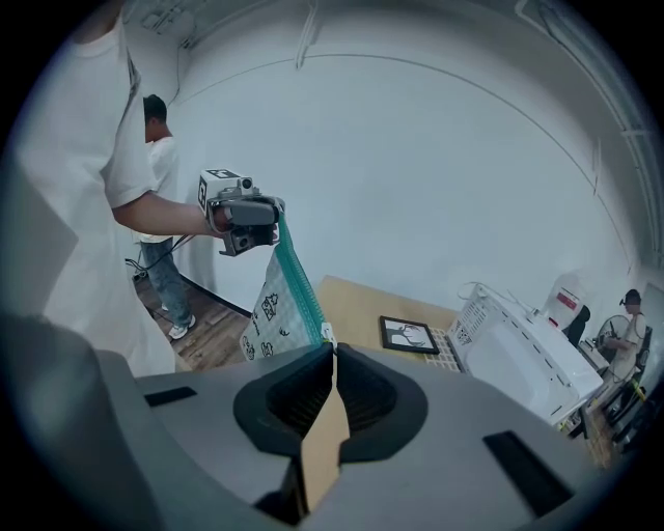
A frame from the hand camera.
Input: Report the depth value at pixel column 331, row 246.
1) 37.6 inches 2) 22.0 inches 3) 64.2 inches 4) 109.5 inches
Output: 1)
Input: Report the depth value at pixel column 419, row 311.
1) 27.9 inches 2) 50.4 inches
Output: 1)
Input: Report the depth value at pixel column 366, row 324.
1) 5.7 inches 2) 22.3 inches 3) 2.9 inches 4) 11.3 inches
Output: 2)
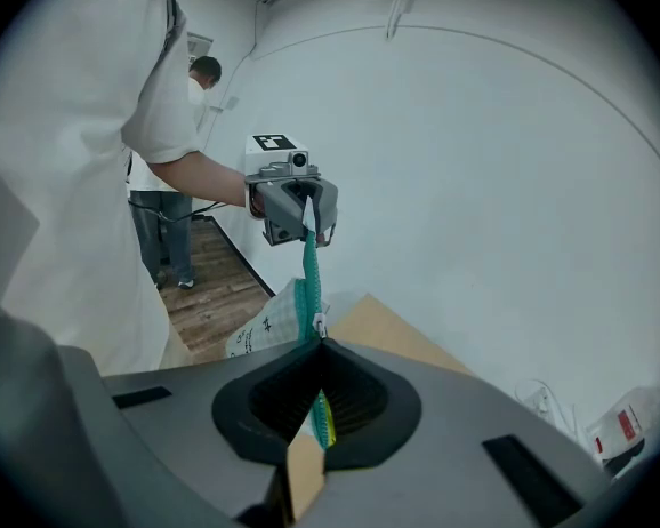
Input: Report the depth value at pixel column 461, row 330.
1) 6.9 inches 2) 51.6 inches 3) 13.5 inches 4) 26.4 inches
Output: 4)
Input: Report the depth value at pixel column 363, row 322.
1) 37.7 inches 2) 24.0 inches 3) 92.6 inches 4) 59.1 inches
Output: 2)
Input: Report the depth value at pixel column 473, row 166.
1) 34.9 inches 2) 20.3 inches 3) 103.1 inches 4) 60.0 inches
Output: 2)
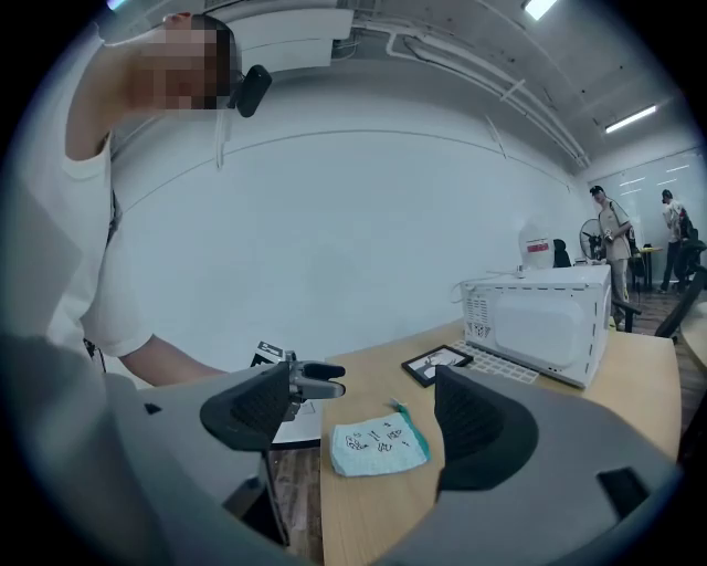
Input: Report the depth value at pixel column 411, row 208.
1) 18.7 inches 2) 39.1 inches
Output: 2)
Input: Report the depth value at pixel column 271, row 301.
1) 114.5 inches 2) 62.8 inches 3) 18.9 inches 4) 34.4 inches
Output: 4)
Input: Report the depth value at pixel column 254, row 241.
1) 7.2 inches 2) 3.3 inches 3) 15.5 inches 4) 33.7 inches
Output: 4)
